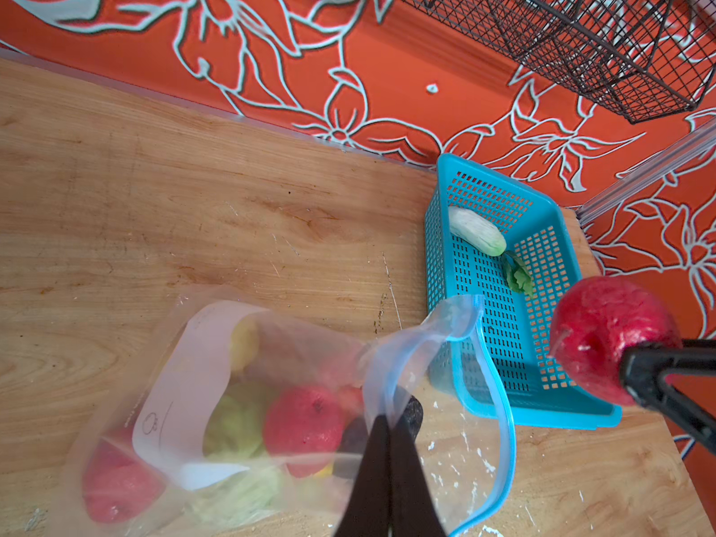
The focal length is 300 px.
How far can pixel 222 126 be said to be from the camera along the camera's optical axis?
1.524 ft

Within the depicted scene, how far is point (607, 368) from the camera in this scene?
135 millimetres

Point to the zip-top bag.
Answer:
[185,372]

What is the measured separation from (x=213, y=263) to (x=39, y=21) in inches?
13.64

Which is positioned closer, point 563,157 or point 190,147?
point 190,147

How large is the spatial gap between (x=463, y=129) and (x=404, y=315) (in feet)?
1.152

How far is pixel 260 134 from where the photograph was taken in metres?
0.483

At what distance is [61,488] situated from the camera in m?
0.271

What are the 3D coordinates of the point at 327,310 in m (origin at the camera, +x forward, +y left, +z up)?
(0.402, 0.037, -0.051)

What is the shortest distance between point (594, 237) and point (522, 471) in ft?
2.104

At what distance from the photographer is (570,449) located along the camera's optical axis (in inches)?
17.19

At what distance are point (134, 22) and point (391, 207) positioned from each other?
1.327ft

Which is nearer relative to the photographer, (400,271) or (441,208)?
(441,208)

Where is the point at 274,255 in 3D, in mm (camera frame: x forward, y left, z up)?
(410, 107, 17)

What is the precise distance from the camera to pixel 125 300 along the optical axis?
1.106 ft

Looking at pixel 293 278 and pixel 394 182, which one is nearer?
pixel 293 278

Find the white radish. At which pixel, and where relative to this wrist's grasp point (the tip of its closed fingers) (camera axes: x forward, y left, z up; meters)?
[475, 229], offset (0.407, -0.198, 0.112)

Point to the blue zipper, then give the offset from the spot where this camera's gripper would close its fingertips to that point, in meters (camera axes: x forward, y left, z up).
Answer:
(507,419), offset (0.041, -0.061, -0.018)

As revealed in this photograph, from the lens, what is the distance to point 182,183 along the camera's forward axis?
409 mm

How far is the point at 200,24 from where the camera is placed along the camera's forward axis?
398mm
